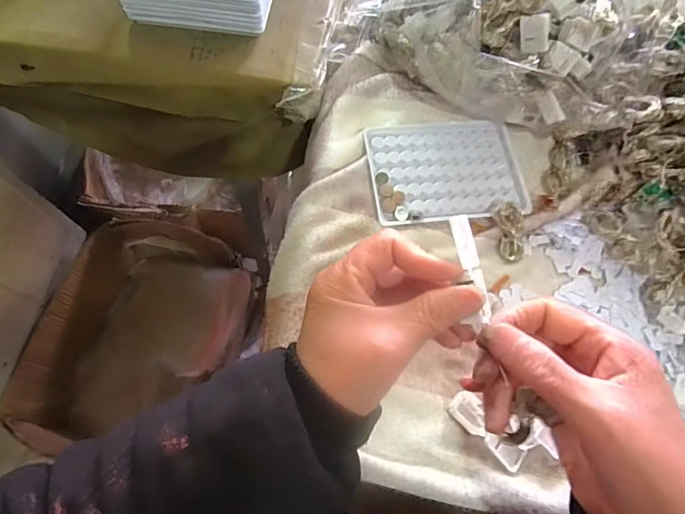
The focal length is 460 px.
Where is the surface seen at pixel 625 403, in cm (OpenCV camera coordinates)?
(12.1, 6.2, 21.6)

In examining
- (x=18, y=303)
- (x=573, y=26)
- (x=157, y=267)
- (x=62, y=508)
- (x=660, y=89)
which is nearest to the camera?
(x=62, y=508)

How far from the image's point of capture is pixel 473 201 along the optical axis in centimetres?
39.2

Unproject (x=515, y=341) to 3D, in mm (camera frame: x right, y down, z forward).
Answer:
(80, 39, 227)

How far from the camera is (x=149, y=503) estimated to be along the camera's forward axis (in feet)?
0.727

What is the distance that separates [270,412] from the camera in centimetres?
21.8

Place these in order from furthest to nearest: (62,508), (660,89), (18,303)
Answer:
1. (18,303)
2. (660,89)
3. (62,508)

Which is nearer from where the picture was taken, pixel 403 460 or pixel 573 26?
pixel 403 460

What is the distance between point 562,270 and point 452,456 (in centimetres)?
16.9

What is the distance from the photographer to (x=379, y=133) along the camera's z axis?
15.78 inches

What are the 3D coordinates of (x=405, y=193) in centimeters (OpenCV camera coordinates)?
(5.1, -5.4, 38.5)

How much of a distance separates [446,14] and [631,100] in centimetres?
16.6

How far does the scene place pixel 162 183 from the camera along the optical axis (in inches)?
38.27

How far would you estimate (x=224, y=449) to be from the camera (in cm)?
21.7

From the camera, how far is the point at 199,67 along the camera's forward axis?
1.256 ft

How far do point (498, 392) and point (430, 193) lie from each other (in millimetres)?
189

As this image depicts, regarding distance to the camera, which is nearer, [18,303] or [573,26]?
[573,26]

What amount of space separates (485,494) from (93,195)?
894mm

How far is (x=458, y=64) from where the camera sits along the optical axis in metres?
0.379

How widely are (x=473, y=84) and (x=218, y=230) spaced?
2.056ft

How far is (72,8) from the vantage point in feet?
1.296

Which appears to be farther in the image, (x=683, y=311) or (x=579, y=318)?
(x=683, y=311)

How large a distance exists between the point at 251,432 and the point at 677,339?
12.76 inches
